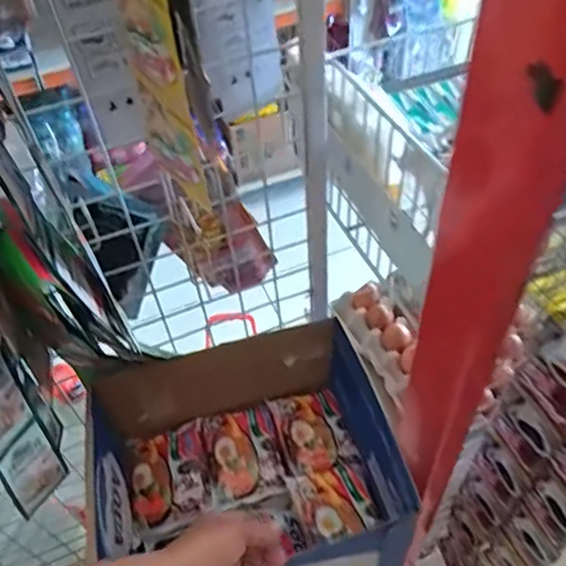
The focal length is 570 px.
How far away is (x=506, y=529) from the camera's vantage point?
0.78 m

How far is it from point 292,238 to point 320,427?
0.28 meters

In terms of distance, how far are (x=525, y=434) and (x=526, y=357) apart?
3.84 inches

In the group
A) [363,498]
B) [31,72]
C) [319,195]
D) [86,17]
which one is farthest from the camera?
[31,72]

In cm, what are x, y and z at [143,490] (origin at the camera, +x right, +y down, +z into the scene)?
(-18.7, 27.9, 75.9)

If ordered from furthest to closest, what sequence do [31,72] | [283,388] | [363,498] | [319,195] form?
1. [31,72]
2. [283,388]
3. [363,498]
4. [319,195]

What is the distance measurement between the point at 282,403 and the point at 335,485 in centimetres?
13.8

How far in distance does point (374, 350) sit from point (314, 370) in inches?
7.05

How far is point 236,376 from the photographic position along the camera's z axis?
0.77m

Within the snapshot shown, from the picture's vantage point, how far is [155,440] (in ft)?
2.65

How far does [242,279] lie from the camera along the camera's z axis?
740mm

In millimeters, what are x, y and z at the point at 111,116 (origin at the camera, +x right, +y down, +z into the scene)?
(-156, -151, 517)

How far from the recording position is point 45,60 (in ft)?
5.34

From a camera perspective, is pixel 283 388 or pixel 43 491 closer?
pixel 43 491

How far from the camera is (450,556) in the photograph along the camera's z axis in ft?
3.17

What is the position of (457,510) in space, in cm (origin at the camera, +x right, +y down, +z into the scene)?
(25.9, 34.0, 84.3)

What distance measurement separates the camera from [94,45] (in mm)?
470

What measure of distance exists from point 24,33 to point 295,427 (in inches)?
53.22

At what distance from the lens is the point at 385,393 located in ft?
2.99

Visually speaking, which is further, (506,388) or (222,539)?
(506,388)

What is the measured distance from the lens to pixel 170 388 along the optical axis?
0.76 metres

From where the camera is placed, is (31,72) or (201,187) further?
(31,72)

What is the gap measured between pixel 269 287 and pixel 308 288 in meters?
0.06
